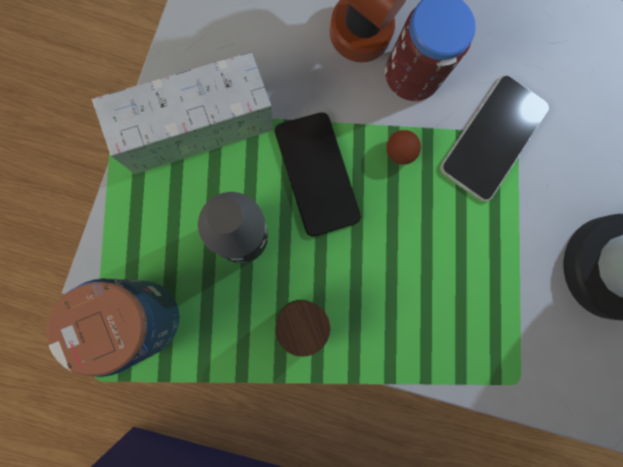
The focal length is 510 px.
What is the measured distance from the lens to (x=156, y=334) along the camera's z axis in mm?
496

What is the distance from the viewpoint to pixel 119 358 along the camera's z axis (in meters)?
0.456

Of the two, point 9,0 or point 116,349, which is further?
point 9,0

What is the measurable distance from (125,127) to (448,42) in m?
0.347

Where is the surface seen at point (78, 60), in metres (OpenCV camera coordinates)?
(-0.616, -0.458, 1.384)

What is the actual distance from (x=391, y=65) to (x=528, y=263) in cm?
30.1

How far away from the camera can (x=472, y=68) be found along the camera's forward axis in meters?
0.664

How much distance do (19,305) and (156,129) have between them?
998mm

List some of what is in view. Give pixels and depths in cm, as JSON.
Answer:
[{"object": "phone", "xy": [317, 174], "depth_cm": 62.8}, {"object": "ball", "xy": [403, 147], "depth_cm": 60.4}, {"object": "jar", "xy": [429, 48], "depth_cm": 52.3}]

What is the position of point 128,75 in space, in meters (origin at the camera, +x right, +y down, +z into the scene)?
(-0.485, -0.422, 1.388)

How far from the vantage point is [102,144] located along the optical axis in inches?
53.73

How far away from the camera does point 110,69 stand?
1387 mm

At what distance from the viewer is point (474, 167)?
2.102ft

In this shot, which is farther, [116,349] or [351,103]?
[351,103]

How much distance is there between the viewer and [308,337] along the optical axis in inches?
21.67

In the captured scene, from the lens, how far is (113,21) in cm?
140.1

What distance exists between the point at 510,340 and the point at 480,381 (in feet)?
0.212

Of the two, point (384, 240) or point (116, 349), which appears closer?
point (116, 349)
